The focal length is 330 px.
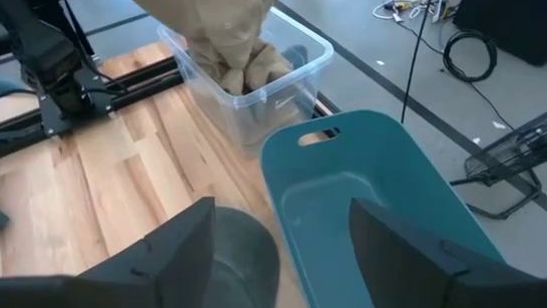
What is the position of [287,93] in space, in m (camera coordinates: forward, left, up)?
(0.492, -0.019, 0.090)

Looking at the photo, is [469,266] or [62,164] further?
[62,164]

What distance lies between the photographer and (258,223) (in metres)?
0.440

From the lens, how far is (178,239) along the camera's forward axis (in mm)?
72

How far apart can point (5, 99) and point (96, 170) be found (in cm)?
33.0

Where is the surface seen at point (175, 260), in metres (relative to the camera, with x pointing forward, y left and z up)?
(0.065, 0.020, -0.022)

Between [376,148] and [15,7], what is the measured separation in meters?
0.551

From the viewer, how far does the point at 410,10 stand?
2440 mm

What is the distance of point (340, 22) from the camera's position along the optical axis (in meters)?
2.398

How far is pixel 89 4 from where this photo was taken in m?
2.611

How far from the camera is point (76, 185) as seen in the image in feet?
1.692

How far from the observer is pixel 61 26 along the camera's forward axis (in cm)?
76.9

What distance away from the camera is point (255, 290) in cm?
38.4

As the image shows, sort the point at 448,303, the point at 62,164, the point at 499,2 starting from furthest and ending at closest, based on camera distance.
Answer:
the point at 499,2, the point at 62,164, the point at 448,303

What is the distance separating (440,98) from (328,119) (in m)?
1.638

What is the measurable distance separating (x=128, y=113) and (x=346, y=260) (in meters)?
0.472

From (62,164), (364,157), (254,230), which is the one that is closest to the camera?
(254,230)

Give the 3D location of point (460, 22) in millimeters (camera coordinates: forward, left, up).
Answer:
(2232, -1246, 877)

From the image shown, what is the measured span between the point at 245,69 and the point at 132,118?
0.883 ft

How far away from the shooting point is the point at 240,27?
40.7cm

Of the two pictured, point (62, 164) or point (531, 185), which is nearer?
point (62, 164)

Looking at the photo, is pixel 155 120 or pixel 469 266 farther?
pixel 155 120

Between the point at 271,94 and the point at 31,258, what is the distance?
41.3 centimetres
